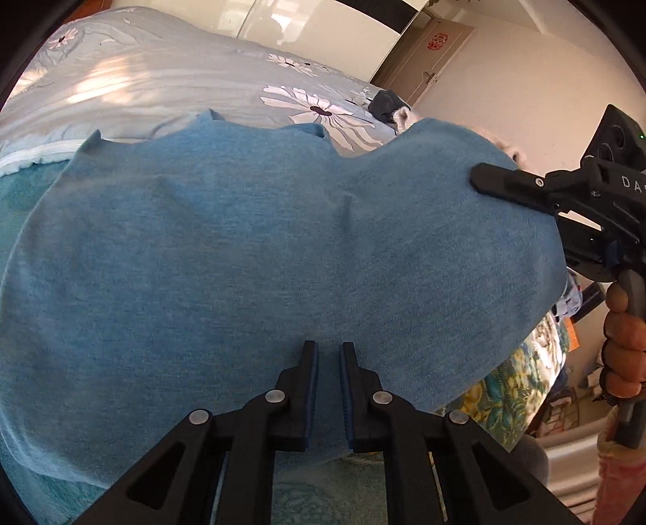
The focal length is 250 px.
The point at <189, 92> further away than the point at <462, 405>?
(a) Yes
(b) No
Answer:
a
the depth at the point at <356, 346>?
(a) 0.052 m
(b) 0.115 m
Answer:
b
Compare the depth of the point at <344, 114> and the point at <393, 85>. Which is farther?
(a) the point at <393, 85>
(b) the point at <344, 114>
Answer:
a
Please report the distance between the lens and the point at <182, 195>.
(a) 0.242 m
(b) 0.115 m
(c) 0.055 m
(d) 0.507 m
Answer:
b
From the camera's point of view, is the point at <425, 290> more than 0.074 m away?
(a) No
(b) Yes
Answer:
b
